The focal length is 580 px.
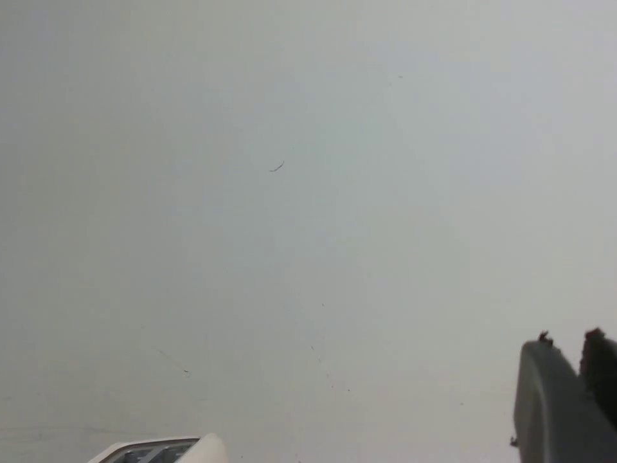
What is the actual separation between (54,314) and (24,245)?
0.176 ft

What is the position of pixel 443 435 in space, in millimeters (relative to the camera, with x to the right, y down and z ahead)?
(99, 150, 421)

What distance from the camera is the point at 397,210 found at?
0.42m

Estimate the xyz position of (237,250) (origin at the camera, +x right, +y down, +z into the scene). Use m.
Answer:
(-0.052, 0.014, 0.426)

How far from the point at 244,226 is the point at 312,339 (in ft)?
0.32

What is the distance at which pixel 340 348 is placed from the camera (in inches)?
16.69

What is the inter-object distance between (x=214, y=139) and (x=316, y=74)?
8.7 cm

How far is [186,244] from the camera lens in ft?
1.40

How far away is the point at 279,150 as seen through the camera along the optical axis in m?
0.42

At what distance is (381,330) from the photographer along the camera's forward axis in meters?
0.42

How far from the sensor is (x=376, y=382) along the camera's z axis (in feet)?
1.39

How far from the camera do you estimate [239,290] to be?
0.43m

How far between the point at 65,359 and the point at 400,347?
242 mm

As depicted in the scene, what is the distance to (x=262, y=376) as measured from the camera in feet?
1.40

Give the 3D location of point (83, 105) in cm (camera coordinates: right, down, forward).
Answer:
(-16.0, -9.0, 42.8)

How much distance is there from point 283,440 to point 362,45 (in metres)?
0.29

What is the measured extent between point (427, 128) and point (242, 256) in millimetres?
163

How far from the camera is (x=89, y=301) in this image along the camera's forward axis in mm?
430
